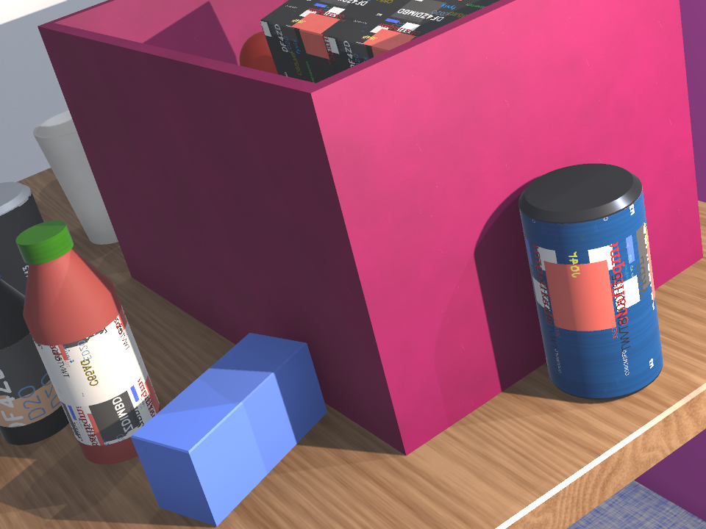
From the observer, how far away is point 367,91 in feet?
1.726

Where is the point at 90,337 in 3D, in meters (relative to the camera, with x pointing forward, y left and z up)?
(0.629, 0.154, -0.043)

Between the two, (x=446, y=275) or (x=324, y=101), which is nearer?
(x=324, y=101)

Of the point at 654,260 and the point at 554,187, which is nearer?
the point at 554,187

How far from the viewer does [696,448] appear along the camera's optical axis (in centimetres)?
152.4

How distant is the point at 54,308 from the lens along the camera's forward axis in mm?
620

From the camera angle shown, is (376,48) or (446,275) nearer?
(446,275)

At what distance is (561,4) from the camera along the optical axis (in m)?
0.585

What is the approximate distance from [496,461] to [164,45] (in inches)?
17.87

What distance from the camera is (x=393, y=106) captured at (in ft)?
1.765

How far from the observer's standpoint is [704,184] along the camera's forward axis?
4.207 feet

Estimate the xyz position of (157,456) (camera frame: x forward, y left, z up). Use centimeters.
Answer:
(58.7, 10.7, -10.5)

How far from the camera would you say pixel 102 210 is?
0.958 m

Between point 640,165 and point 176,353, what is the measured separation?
0.348 metres

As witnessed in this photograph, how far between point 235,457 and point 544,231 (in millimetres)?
211

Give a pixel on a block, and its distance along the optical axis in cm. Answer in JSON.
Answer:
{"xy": [230, 427], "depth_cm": 59.1}

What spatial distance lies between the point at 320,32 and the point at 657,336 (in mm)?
271

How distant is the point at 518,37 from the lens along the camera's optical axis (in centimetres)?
57.4
